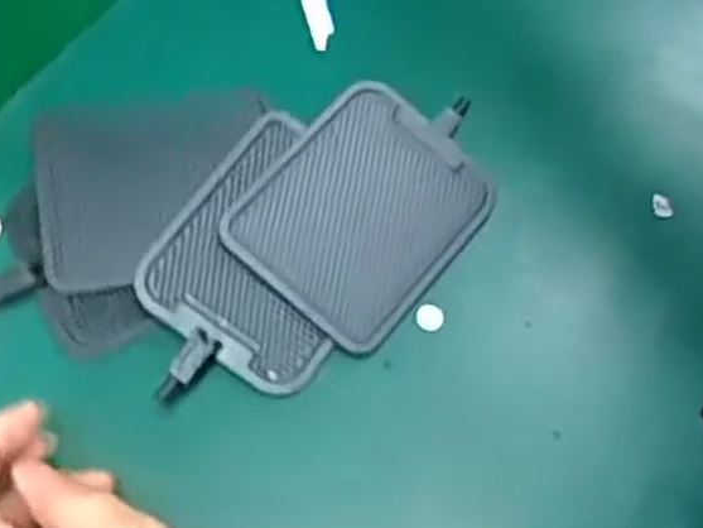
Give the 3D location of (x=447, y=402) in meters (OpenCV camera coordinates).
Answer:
(0.038, 0.055, 0.390)

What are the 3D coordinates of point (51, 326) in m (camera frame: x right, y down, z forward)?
(-0.117, 0.024, 0.388)

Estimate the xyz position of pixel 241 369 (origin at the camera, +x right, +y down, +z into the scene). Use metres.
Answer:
(-0.042, 0.041, 0.381)

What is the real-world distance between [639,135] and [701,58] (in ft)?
0.15

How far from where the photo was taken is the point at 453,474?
38.1 cm

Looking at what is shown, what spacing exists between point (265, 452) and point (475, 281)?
120 millimetres

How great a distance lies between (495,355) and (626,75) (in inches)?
6.12

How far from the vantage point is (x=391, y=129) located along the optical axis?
41.7 cm

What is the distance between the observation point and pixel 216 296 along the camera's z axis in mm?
386

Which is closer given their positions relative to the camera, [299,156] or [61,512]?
[61,512]

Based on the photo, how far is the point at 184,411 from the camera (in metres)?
0.38

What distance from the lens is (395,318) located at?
395 mm

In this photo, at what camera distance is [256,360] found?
15.05 inches

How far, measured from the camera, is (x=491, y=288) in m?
0.43

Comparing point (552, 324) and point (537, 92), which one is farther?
point (537, 92)

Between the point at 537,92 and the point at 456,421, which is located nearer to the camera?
the point at 456,421

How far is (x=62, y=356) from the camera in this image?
385mm

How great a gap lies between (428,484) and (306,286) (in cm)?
9.1

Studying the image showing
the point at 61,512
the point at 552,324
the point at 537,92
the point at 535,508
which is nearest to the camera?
the point at 61,512

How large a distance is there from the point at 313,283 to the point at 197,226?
0.05 meters

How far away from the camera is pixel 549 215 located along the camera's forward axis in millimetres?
453

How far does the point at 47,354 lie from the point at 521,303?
0.643 feet

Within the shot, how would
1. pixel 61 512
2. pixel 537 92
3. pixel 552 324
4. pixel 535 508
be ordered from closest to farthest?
pixel 61 512
pixel 535 508
pixel 552 324
pixel 537 92
